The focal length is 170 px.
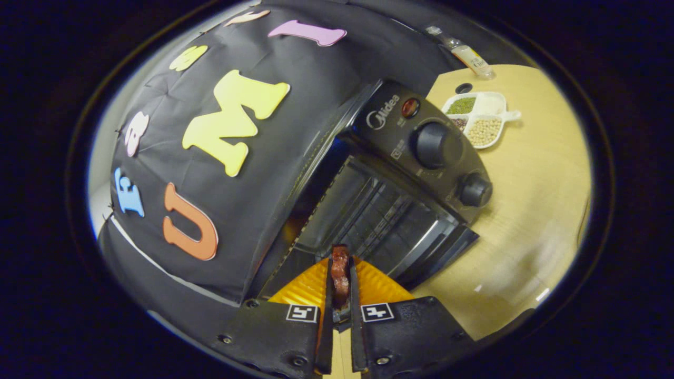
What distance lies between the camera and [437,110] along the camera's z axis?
8.7cm

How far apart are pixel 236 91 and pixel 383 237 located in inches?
24.91

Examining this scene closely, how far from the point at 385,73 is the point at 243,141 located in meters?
0.545

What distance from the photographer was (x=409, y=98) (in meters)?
0.080

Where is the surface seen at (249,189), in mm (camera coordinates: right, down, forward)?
(-279, -8, 458)

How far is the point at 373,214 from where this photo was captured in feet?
0.906

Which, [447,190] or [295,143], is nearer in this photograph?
[447,190]

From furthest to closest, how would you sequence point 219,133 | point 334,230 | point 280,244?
1. point 219,133
2. point 334,230
3. point 280,244

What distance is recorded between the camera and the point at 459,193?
0.398 feet

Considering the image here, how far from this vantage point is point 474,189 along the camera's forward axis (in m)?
0.113

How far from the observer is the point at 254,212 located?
0.473m

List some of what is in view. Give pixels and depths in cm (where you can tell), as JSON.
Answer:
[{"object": "small bottle", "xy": [466, 52]}, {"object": "wooden table", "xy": [532, 210]}, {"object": "toaster oven", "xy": [400, 173], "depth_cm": 10.0}]

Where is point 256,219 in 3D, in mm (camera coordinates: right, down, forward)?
(-268, 99, 477)

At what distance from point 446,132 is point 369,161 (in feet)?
0.177

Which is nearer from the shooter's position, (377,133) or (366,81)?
(377,133)

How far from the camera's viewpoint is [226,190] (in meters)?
0.444

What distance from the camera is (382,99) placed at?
0.077 meters

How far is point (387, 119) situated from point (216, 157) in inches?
21.51
